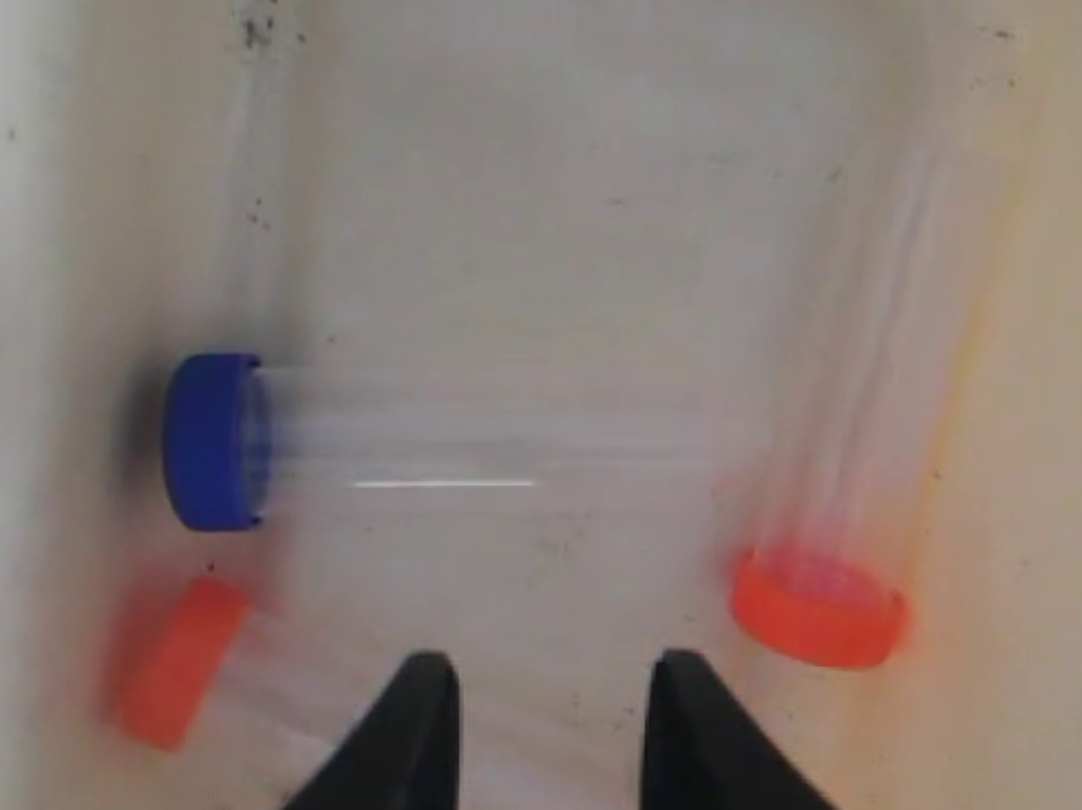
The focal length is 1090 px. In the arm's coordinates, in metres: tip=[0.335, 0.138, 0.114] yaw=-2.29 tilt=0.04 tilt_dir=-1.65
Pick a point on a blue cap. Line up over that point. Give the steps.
Blue cap: pixel (217, 440)
Going straight down, the gripper lands at: (536, 425)
Error right in the picture ≈ -0.058 m
Error up in the picture ≈ 0.004 m
Picture right, in the arm's axes = (cos(yaw), sin(yaw)) = (cos(-2.29), sin(-2.29)) = (-0.659, -0.752)
Picture up, in the arm's axes = (-sin(yaw), cos(yaw)) = (0.752, -0.659)
Move = error right × picture right + error up × picture up = -0.058 × (-0.659, -0.752) + 0.004 × (0.752, -0.659) = (0.041, 0.041) m
Target = tip + move = (0.335, 0.138) + (0.041, 0.041) = (0.376, 0.179) m
Distance to move = √(0.041² + 0.041²) = 0.058 m
Lined up already (within 0.02 m)? 0.058 ≥ 0.02, so no
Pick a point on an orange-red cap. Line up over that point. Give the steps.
Orange-red cap: pixel (162, 694)
Going straight down, the gripper lands at: (536, 425)
Error right in the picture ≈ -0.074 m
Error up in the picture ≈ -0.051 m
Picture right, in the arm's axes = (cos(yaw), sin(yaw)) = (cos(-2.29), sin(-2.29)) = (-0.659, -0.752)
Picture up, in the arm's axes = (-sin(yaw), cos(yaw)) = (0.752, -0.659)
Move = error right × picture right + error up × picture up = -0.074 × (-0.659, -0.752) + (-0.051) × (0.752, -0.659) = (0.010, 0.089) m
Target = tip + move = (0.335, 0.138) + (0.010, 0.089) = (0.345, 0.227) m
Distance to move = √(0.010² + 0.089²) = 0.090 m
Lined up already (within 0.02 m)? 0.090 ≥ 0.02, so no
